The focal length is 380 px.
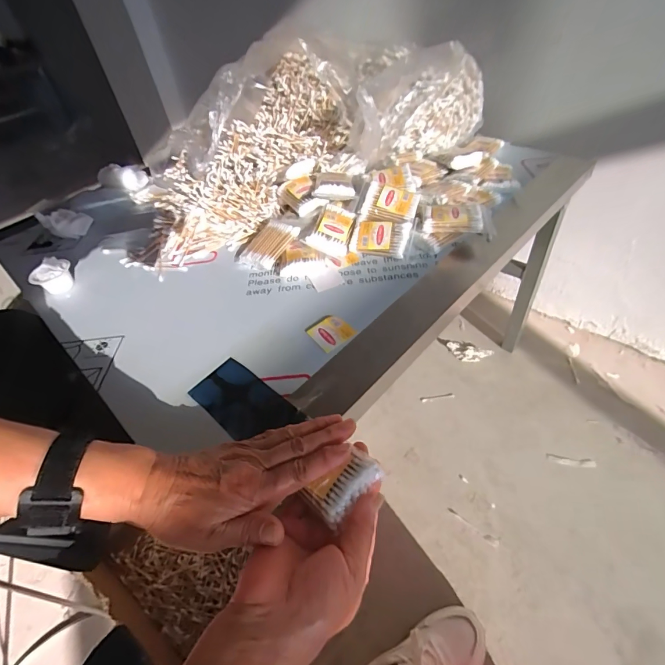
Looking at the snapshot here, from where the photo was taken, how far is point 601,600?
0.596 meters

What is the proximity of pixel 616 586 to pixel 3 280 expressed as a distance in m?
2.149

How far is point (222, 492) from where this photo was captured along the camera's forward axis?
0.888 ft

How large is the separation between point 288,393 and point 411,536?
479 mm

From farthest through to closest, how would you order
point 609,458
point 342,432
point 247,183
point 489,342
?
point 489,342
point 609,458
point 247,183
point 342,432

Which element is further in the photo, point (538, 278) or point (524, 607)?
point (538, 278)

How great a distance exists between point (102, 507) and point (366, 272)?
36.7 cm

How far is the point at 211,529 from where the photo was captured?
0.263 meters

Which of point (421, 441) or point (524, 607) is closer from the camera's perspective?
point (524, 607)

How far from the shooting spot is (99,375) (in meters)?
0.439

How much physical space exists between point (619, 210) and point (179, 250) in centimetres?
83.6

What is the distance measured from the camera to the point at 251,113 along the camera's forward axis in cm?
80.0

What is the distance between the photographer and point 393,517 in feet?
2.367

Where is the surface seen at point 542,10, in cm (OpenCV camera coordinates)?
(35.3, -54.2, 64.1)

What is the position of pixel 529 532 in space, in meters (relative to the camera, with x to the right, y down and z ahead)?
(0.348, 0.354, 0.675)

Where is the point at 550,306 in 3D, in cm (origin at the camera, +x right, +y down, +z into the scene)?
(55.8, -6.8, 97.8)

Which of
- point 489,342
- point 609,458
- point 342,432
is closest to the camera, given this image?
point 342,432

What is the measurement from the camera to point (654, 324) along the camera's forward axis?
86.0cm

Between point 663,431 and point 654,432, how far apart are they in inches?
0.77

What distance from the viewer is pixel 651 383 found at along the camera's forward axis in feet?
2.795

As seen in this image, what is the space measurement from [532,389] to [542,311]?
0.803ft

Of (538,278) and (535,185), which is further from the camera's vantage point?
(538,278)

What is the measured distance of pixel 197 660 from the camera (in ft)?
0.667
